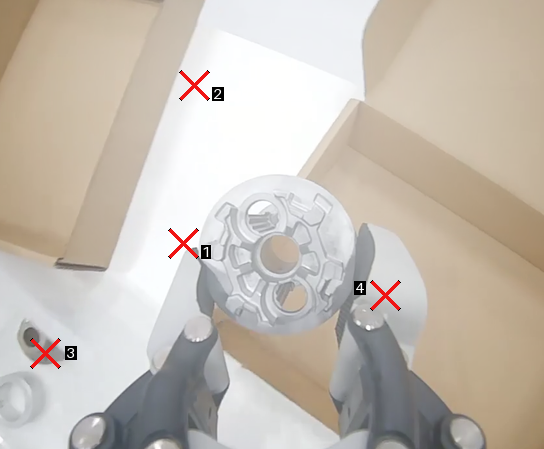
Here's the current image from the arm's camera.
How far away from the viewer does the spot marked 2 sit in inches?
It's roughly 13.3 inches from the lens.
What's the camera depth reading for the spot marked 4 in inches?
Roughly 3.6 inches.
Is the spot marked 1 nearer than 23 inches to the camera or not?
Yes
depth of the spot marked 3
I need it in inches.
Looks like 11.7 inches.
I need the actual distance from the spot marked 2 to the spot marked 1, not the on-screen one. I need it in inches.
Straight line: 6.7 inches.
